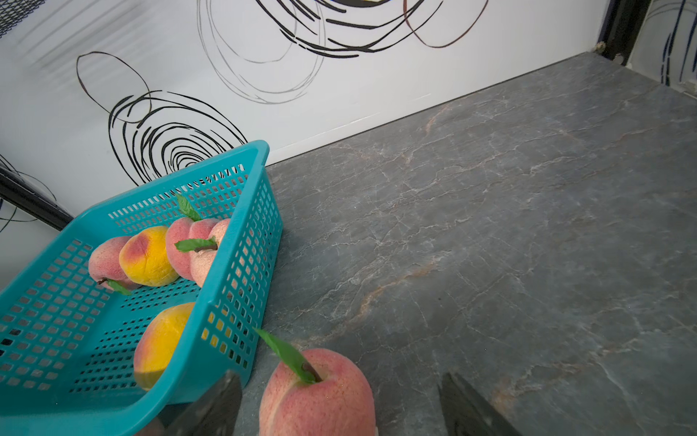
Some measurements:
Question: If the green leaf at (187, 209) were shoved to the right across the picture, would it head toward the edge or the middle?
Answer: The middle

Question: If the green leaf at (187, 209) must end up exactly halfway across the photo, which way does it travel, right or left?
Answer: Right

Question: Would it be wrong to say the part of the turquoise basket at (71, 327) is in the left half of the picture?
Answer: No

